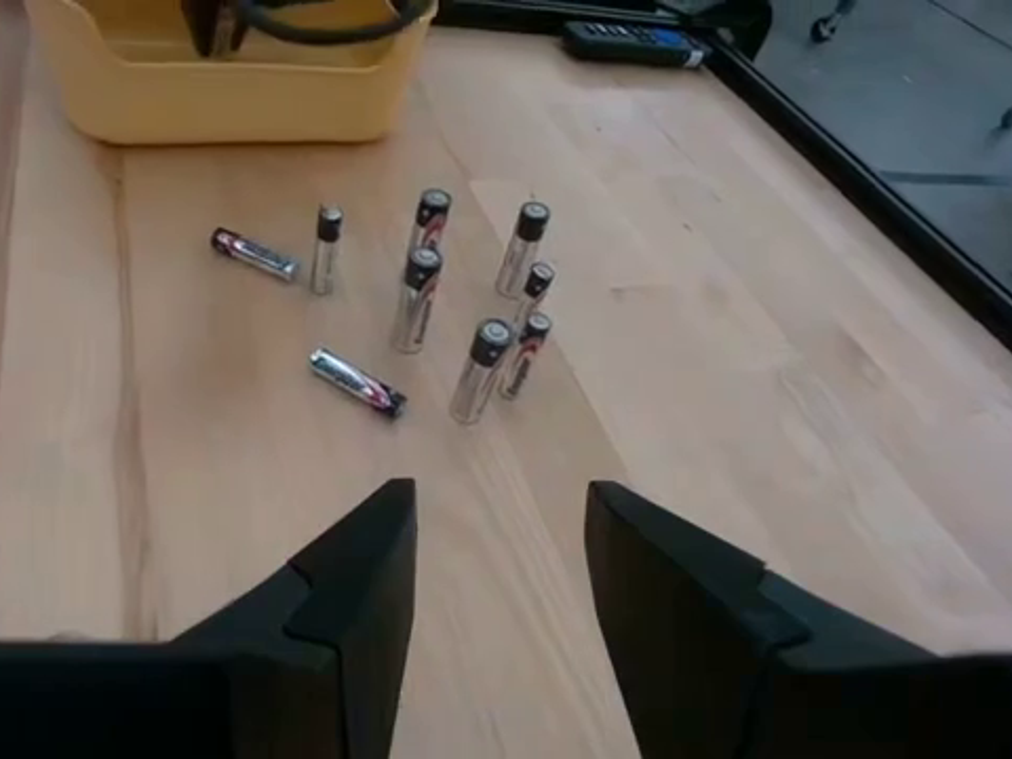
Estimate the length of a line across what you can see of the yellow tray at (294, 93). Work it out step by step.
True size ≈ 17.7 cm
Edges: (53, 71), (410, 71)
Size in pixels = 410 - 53 = 357 px
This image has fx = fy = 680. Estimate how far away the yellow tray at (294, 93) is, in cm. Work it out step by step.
Distance = focal length · true size / size in pixels = 680 · 17.7 / 357 = 33.7 cm
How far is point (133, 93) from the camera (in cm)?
32.5
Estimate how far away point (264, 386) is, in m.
0.274
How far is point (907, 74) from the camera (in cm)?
336.6
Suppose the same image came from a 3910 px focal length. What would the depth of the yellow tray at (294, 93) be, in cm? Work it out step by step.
Distance = focal length · true size / size in pixels = 3910 · 17.7 / 357 = 193.9 cm
